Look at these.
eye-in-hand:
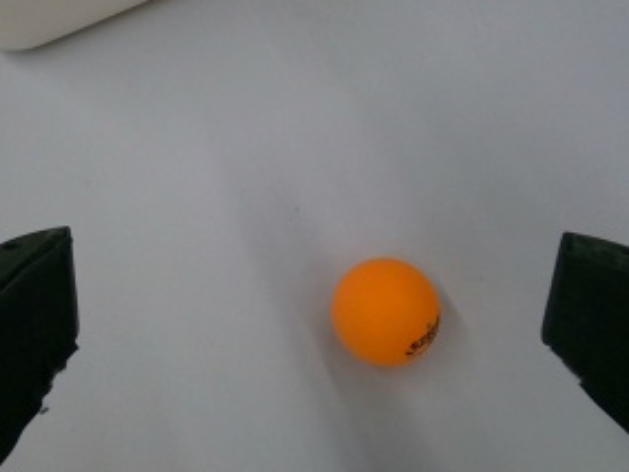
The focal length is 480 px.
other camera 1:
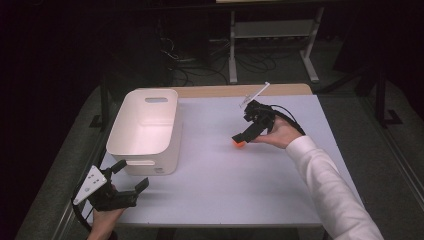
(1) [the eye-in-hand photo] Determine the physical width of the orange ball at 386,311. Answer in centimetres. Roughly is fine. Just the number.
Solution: 4
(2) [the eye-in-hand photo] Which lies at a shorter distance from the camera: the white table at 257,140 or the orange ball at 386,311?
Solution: orange ball
